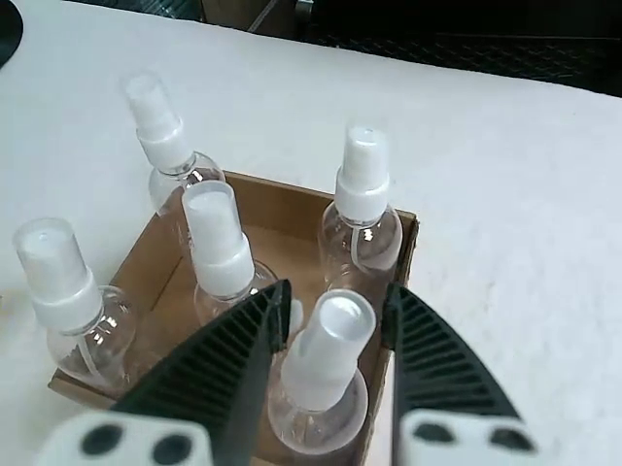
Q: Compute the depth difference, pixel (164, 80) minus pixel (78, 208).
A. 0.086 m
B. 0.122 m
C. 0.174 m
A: A
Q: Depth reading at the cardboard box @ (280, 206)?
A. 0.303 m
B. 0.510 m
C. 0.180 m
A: A
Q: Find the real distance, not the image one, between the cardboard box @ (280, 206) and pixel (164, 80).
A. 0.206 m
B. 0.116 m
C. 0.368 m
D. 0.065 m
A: A
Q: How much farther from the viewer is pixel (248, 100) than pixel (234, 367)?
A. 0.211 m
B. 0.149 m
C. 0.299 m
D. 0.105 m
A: C
